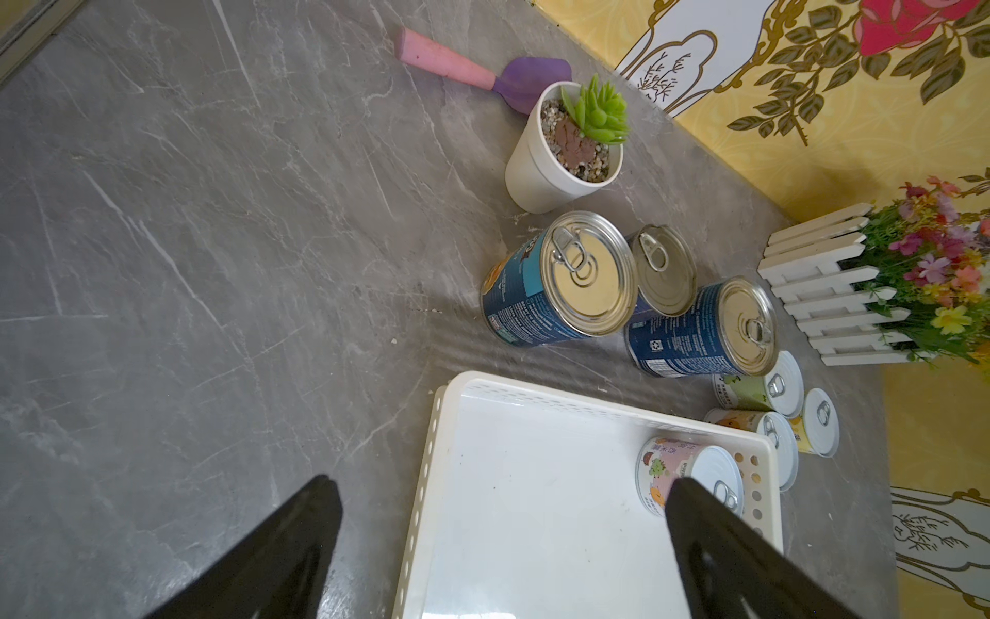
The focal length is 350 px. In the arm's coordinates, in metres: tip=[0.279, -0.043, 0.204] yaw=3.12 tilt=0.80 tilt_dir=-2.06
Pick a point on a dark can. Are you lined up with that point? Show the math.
Dark can: pixel (661, 254)
Going straight down, the gripper lands at: (390, 425)
Error right in the image ~ 0.194 m
Error up in the image ~ 0.126 m
Image right, in the arm's axes = (cos(yaw), sin(yaw)) = (cos(3.12), sin(3.12)) = (-1.000, 0.022)
Image up, in the arm's axes = (-sin(yaw), cos(yaw)) = (-0.022, -1.000)
Move = error right * image right + error up * image up = 0.194 * (-1.000, 0.022) + 0.126 * (-0.022, -1.000) = (-0.197, -0.122) m
Goal = tip + move = (0.279, -0.043) + (-0.197, -0.122) = (0.082, -0.165) m
Length of the move = sqrt((-0.197)**2 + (-0.122)**2) = 0.232 m
Lined up (within 0.02 m)? 0.232 >= 0.02, so no
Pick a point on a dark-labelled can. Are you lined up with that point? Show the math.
Dark-labelled can: pixel (558, 293)
Going straight down, the gripper lands at: (390, 425)
Error right in the image ~ 0.089 m
Error up in the image ~ 0.084 m
Image right, in the arm's axes = (cos(yaw), sin(yaw)) = (cos(3.12), sin(3.12)) = (-1.000, 0.022)
Image up, in the arm's axes = (-sin(yaw), cos(yaw)) = (-0.022, -1.000)
Move = error right * image right + error up * image up = 0.089 * (-1.000, 0.022) + 0.084 * (-0.022, -1.000) = (-0.091, -0.082) m
Goal = tip + move = (0.279, -0.043) + (-0.091, -0.082) = (0.188, -0.125) m
Length of the move = sqrt((-0.091)**2 + (-0.082)**2) = 0.122 m
Lined up (within 0.02 m)? 0.122 >= 0.02, so no
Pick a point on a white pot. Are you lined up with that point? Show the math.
White pot: pixel (541, 185)
Going straight down, the gripper lands at: (390, 425)
Error right in the image ~ 0.113 m
Error up in the image ~ 0.192 m
Image right, in the arm's axes = (cos(yaw), sin(yaw)) = (cos(3.12), sin(3.12)) = (-1.000, 0.022)
Image up, in the arm's axes = (-sin(yaw), cos(yaw)) = (-0.022, -1.000)
Move = error right * image right + error up * image up = 0.113 * (-1.000, 0.022) + 0.192 * (-0.022, -1.000) = (-0.117, -0.190) m
Goal = tip + move = (0.279, -0.043) + (-0.117, -0.190) = (0.162, -0.233) m
Length of the move = sqrt((-0.117)**2 + (-0.190)**2) = 0.223 m
Lined up (within 0.02 m)? 0.223 >= 0.02, so no
